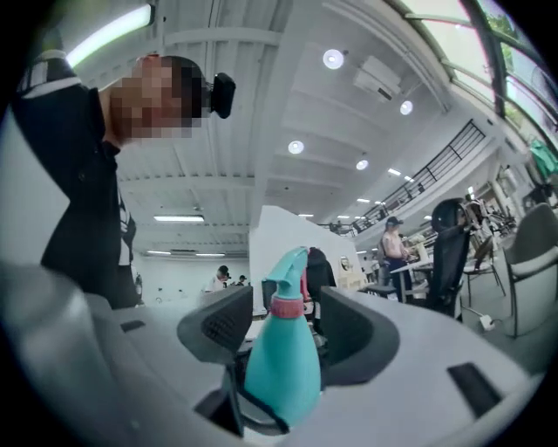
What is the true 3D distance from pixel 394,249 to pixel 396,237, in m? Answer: 0.19 m.
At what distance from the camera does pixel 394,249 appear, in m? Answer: 1.60 m.
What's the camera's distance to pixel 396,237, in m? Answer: 1.65 m.
